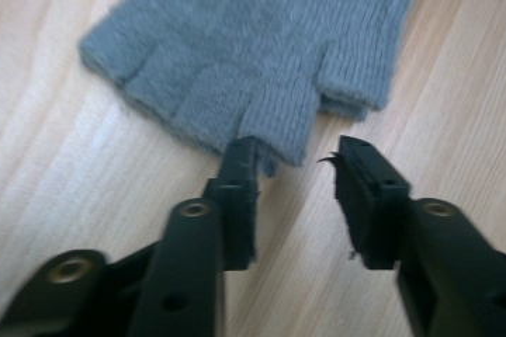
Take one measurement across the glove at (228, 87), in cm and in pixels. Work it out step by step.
True span ≈ 11.2 cm
Opposite edges: (118, 87), (388, 87)
Span in pixels = 388 - 118 = 270 px
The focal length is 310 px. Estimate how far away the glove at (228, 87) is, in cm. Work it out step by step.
Depth = focal length * true span / span in pixels = 310 * 11.2 / 270 = 12.9 cm
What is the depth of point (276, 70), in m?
0.128
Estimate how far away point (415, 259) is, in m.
0.069
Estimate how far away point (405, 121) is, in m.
0.146
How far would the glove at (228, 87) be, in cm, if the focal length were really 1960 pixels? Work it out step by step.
Depth = focal length * true span / span in pixels = 1960 * 11.2 / 270 = 81.3 cm
